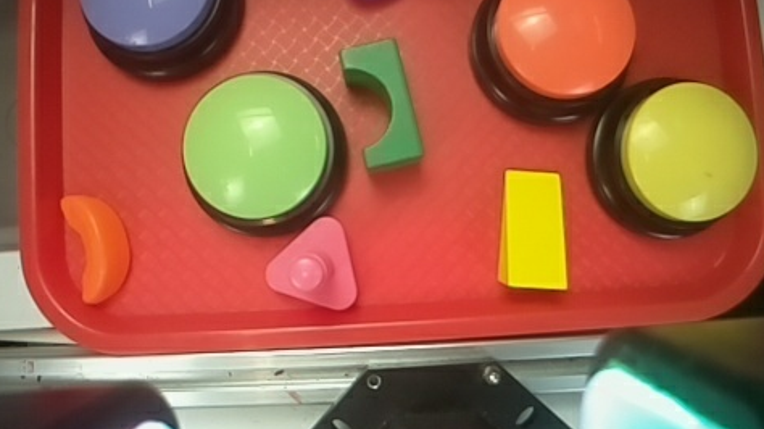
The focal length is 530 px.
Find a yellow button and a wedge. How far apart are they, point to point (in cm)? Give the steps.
Yellow button: at (685, 149), depth ~ 25.5 cm
Wedge: at (532, 229), depth ~ 27.3 cm
Gap across the image ~ 8.2 cm
Depth gap = 27.3 - 25.5 = 1.8 cm
Straight-line distance = sqrt(gap across the image**2 + depth gap**2) = sqrt(8.2**2 + 1.8**2) = 8.4 cm
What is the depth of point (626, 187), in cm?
26.6
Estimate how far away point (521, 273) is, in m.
0.27
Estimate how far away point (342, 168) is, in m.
0.28
